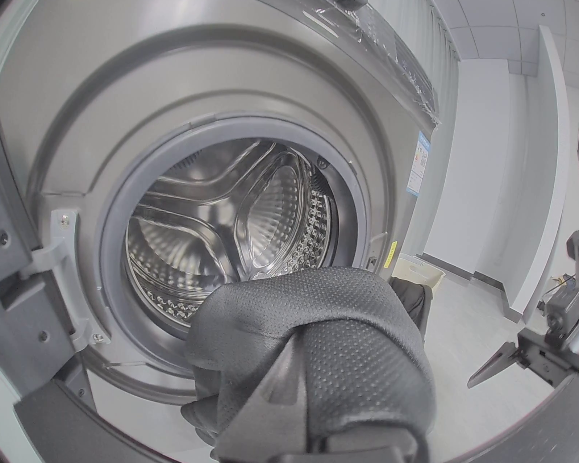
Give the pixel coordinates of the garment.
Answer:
[325, 333]

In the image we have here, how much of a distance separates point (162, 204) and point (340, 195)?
372 millimetres

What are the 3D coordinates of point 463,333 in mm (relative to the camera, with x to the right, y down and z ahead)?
(1011, 617, 740)

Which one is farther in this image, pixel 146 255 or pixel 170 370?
pixel 146 255

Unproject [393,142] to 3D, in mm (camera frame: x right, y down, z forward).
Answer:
(150, -133, 234)

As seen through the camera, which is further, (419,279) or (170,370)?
(419,279)

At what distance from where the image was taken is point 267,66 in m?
0.133

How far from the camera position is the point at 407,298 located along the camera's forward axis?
48.0cm

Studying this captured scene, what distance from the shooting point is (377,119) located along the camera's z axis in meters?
0.204

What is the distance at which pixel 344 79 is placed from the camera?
6.41 inches

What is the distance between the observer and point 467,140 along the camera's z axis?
1.504 metres

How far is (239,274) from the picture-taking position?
0.533 meters

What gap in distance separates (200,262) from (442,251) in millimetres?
2531

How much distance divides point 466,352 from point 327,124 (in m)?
1.209

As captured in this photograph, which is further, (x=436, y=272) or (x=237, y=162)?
(x=436, y=272)

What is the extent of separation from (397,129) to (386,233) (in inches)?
7.00

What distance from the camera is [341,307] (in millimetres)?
69

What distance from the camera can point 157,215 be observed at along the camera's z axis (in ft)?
1.244
